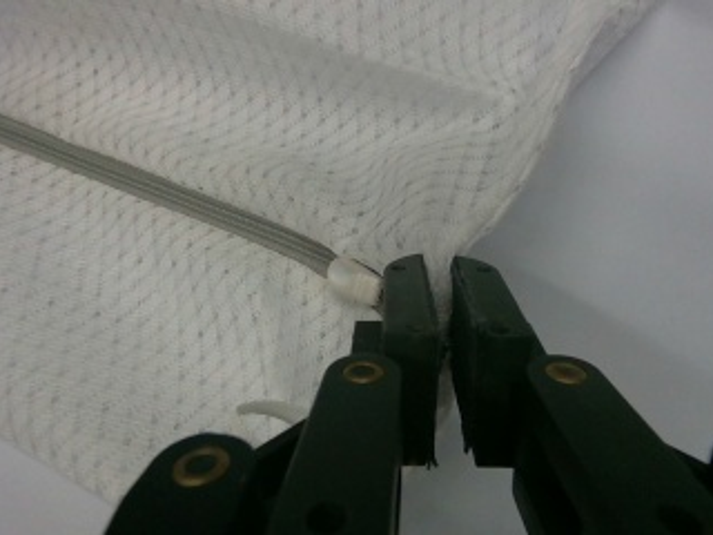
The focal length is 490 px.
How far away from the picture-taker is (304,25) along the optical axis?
15.7cm

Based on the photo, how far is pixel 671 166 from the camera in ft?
0.464

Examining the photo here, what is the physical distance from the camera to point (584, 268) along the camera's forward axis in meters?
0.139

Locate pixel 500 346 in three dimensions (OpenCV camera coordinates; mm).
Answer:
(22, 12, 72)

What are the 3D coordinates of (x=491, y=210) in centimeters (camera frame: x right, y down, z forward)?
(3.4, -1.4, 11.9)

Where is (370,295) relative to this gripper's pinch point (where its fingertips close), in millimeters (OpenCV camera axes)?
(-14, 0, 8)

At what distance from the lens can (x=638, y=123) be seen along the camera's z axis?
0.147 meters

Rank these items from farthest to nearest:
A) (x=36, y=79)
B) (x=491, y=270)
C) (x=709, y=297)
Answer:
(x=36, y=79) > (x=709, y=297) > (x=491, y=270)

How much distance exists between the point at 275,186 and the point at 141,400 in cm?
7.3

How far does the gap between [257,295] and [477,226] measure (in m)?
0.068

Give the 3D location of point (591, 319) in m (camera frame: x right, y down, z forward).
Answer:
(0.068, 0.015, 0.135)

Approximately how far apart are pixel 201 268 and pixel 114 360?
1.43 inches

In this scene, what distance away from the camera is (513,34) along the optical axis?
14.8cm

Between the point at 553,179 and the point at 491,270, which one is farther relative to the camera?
the point at 553,179

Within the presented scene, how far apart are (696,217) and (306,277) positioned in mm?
118

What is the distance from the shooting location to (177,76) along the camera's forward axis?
0.171 m

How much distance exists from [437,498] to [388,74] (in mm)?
127

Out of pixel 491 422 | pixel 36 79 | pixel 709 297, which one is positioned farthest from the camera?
pixel 36 79

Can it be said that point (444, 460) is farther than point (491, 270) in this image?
Yes

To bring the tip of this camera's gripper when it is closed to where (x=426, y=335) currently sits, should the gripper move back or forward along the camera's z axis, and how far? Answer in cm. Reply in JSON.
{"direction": "back", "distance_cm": 3.7}

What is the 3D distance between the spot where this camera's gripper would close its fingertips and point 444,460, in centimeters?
5.2

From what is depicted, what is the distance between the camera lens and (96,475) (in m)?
0.135

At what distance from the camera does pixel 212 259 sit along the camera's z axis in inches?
6.10

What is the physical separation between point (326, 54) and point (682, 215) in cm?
12.1

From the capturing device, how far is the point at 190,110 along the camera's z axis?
0.170m

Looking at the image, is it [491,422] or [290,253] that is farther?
[290,253]

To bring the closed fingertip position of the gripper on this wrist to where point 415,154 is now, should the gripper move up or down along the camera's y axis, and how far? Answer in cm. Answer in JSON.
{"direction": "up", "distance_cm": 4.0}
